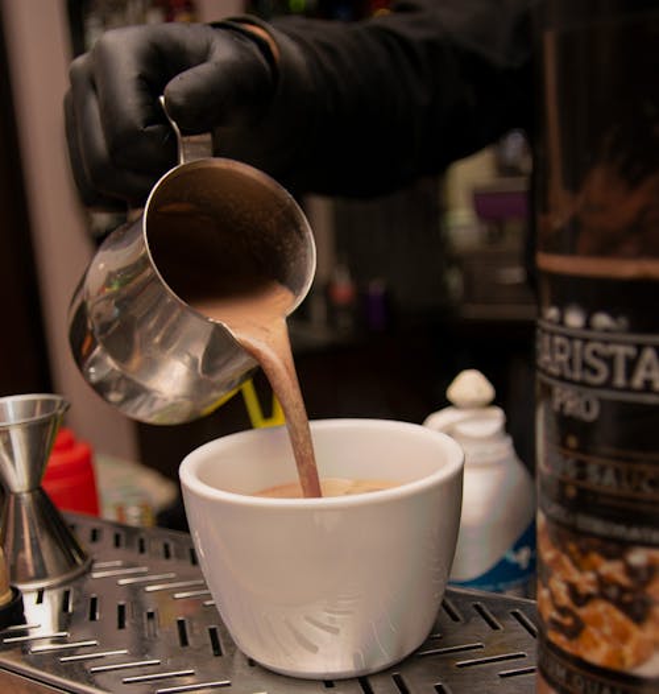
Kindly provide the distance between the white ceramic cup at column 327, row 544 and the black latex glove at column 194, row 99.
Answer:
I get 20.2 centimetres.
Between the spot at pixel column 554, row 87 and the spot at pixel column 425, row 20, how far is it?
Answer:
~46.8 centimetres
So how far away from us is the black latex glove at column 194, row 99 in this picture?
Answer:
About 55.3 centimetres.
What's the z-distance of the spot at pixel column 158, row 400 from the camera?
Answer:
Roughly 56.5 centimetres from the viewpoint.
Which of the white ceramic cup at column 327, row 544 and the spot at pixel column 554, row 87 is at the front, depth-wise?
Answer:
Pretty sure it's the spot at pixel column 554, row 87.
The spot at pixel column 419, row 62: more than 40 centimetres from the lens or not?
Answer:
yep
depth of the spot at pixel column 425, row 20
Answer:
The camera is 83.0 centimetres from the spot at pixel column 425, row 20.
